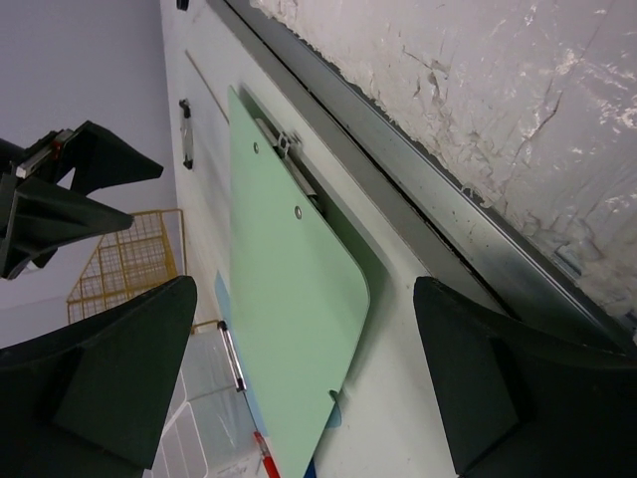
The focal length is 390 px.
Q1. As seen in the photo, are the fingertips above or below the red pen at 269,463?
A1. above

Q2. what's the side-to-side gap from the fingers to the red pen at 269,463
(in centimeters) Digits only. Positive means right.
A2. -5.5

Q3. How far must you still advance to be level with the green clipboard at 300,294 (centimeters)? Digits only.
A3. 5.5

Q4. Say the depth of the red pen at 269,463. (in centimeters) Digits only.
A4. 44.9

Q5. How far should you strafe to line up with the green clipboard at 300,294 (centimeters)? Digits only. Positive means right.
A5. -0.8

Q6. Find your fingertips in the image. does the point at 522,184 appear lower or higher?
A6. higher

